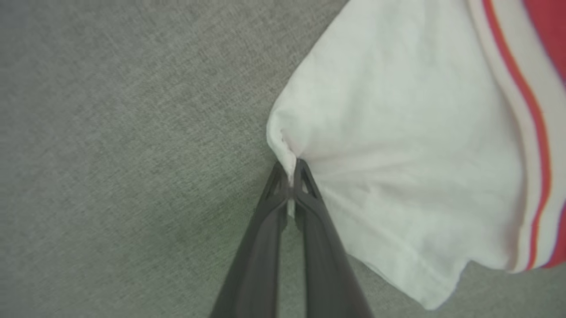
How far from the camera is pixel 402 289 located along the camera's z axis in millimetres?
111

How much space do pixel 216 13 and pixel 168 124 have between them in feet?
0.157

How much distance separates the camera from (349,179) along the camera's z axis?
99 mm

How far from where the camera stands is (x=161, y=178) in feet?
0.311

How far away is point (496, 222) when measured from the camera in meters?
0.101

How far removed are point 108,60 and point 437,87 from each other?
13.8cm

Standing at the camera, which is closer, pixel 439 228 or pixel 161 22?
pixel 161 22

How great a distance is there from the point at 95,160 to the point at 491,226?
19.0cm

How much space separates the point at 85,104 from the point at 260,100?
0.075 m

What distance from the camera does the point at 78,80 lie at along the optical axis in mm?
87

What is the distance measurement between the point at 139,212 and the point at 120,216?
10 mm

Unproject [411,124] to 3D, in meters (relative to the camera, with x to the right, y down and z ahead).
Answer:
(0.056, -0.012, 0.093)

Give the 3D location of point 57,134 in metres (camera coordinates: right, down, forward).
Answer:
(-0.101, -0.008, 0.092)

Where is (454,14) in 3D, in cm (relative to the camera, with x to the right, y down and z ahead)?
(7.0, -5.6, 8.4)

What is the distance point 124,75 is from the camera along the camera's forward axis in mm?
86

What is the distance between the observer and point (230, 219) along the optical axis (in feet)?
0.323

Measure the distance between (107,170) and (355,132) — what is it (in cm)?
11.2

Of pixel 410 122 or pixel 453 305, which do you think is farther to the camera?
pixel 453 305

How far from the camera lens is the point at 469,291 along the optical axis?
0.111m

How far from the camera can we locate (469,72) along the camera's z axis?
9.0 centimetres
